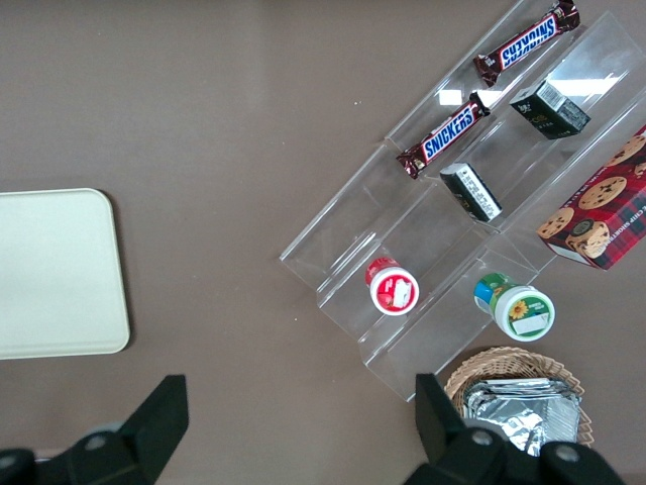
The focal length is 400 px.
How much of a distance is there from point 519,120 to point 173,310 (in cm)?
58.7

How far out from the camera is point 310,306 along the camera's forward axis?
24.62 inches

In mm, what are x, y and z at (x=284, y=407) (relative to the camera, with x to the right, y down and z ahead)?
(-73, 273, 652)

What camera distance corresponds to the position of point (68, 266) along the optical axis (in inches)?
24.40

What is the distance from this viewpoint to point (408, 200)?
1.938ft

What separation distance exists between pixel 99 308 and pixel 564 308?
0.72m

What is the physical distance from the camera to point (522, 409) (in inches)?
23.06

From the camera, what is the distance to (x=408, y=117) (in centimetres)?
57.1

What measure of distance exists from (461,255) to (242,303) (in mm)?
343

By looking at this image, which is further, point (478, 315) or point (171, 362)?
point (171, 362)

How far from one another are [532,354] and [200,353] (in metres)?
0.51

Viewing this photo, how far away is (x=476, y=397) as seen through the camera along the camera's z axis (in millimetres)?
593

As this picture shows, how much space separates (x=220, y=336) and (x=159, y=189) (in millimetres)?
246

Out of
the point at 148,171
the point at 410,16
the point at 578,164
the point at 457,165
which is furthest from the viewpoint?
the point at 148,171

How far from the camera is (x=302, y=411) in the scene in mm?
653

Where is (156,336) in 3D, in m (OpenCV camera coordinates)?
(-0.273, 0.154, 0.637)

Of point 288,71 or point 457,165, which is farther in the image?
point 288,71

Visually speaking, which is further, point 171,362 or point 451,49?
point 171,362

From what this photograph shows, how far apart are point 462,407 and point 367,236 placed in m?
0.30

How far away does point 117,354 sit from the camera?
0.65 metres

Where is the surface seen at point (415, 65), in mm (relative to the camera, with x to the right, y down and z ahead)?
(121, -245, 566)

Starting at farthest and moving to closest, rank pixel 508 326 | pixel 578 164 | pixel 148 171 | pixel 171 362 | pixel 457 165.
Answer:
pixel 171 362
pixel 148 171
pixel 578 164
pixel 457 165
pixel 508 326

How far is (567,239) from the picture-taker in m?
0.42
